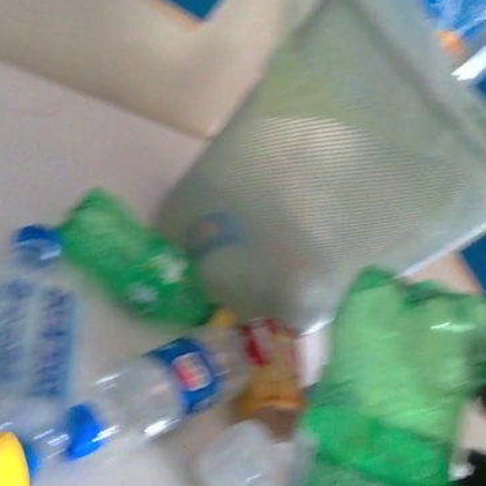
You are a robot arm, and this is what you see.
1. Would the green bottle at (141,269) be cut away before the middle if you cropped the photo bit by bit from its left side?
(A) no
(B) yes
B
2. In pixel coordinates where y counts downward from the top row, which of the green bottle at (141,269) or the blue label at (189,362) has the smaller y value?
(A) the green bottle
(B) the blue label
A
